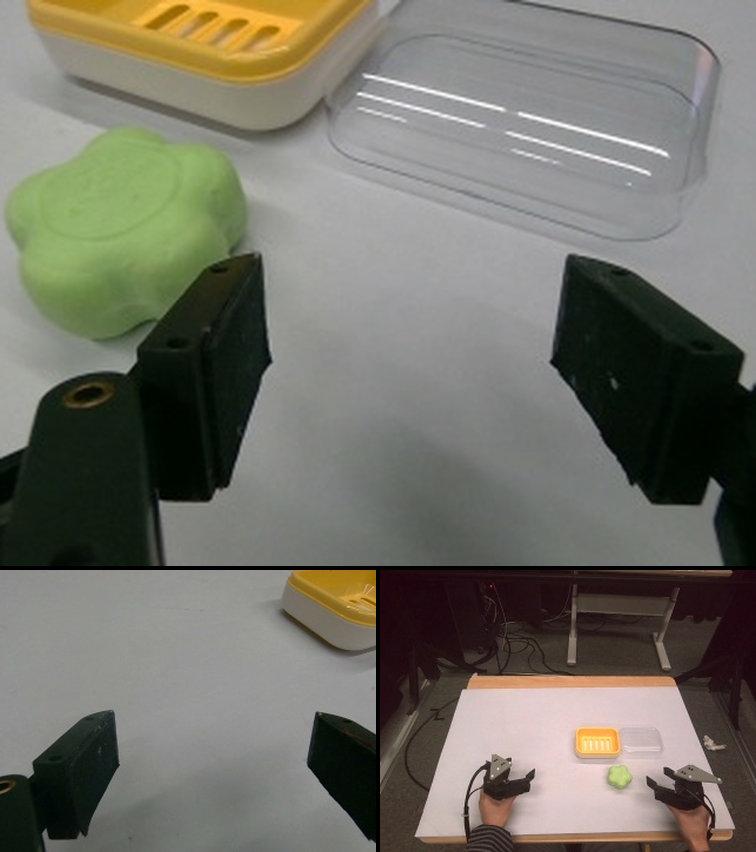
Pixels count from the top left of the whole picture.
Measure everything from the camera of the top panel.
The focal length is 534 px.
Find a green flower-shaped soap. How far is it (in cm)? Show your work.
Location: (126, 225)
Opposite edges: (25, 289), (231, 166)
Apparent span = √((231 - 25)² + (289 - 166)²) = 240 px
Actual span ≈ 6.1 cm
Distance from the camera = focal length × actual span / apparent span = 534 × 6.1 / 240 = 13.6 cm
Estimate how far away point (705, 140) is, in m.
0.195
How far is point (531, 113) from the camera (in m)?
0.209
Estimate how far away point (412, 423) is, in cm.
13.6
